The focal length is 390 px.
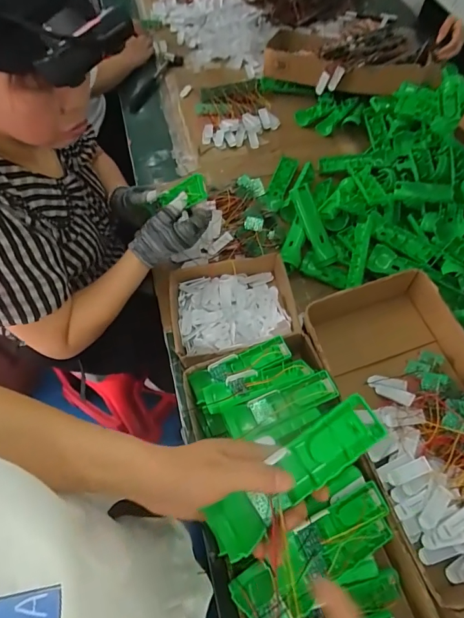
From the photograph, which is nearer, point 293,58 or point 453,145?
point 453,145

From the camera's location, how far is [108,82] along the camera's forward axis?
1.212 metres

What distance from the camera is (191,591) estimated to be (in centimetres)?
38.4

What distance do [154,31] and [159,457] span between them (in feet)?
4.754

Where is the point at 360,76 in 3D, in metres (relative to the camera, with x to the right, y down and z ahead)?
(0.329, -0.597, 1.012)

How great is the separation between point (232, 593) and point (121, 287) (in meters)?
0.460

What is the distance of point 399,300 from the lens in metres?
0.714

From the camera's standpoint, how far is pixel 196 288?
75.5cm

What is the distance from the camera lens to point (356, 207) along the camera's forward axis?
0.808 m

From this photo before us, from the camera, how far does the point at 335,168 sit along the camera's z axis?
3.125ft

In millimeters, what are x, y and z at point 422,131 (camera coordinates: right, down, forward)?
(449, -420, 932)

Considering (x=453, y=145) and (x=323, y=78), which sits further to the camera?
(x=323, y=78)

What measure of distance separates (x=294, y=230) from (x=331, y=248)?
0.086 meters

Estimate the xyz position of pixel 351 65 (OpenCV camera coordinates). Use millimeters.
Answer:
(313, -636, 1030)

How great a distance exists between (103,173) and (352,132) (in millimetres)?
649

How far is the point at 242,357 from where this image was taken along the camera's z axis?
24.80 inches

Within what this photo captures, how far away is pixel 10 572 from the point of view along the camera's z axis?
177 mm

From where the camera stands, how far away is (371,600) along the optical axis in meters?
0.506

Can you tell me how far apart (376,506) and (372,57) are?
3.509 ft

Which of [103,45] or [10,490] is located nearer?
[10,490]

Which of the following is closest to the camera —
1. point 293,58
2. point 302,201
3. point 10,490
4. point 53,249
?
point 10,490

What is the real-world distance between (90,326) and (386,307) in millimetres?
521

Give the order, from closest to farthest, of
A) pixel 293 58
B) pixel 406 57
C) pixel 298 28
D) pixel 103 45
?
pixel 103 45, pixel 406 57, pixel 293 58, pixel 298 28
